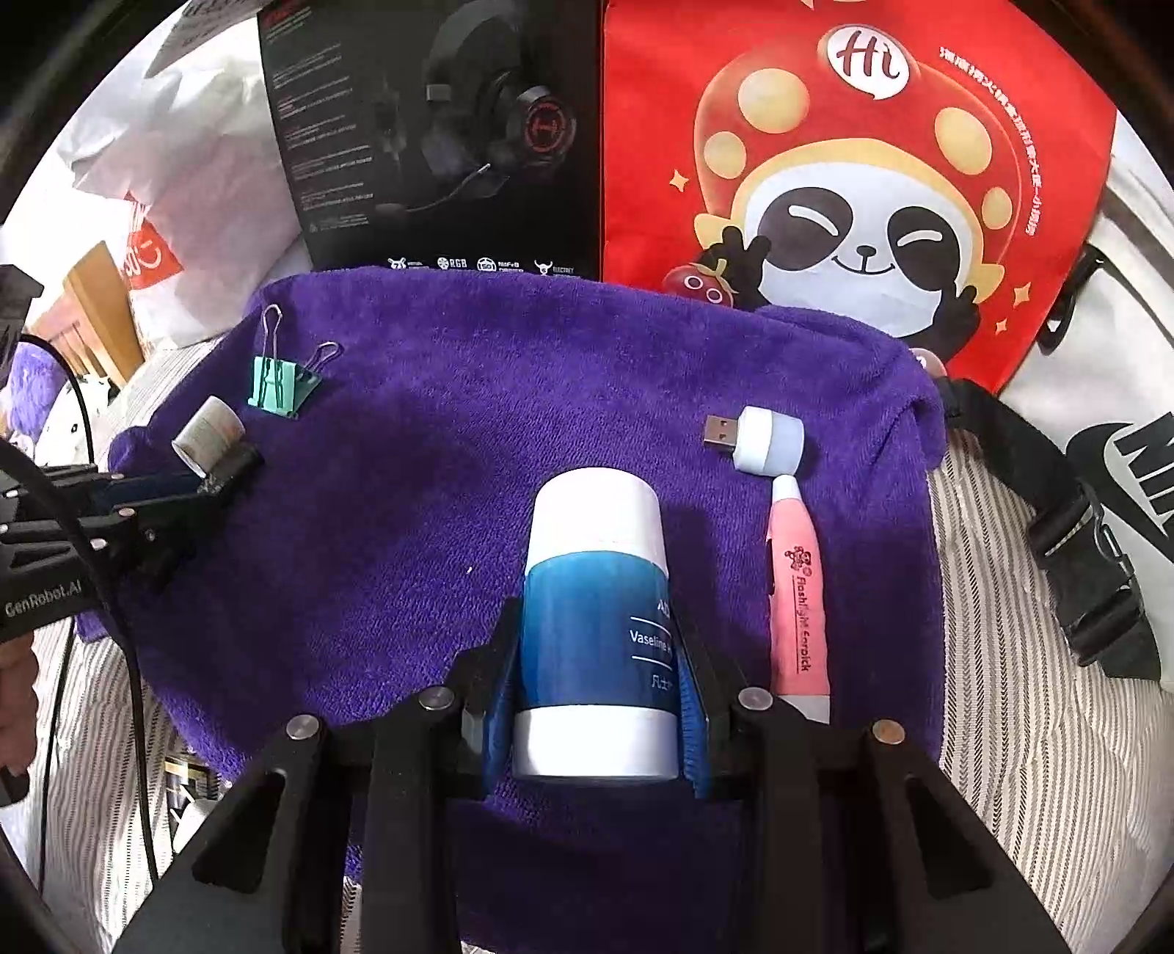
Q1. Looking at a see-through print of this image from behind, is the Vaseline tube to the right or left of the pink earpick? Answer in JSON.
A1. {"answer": "right"}

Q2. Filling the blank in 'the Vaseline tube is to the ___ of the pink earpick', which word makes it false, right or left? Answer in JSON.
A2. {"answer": "right"}

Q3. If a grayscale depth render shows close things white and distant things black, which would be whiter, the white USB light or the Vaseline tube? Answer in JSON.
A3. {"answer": "the Vaseline tube"}

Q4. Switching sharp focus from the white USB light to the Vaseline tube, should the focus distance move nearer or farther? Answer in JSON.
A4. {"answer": "nearer"}

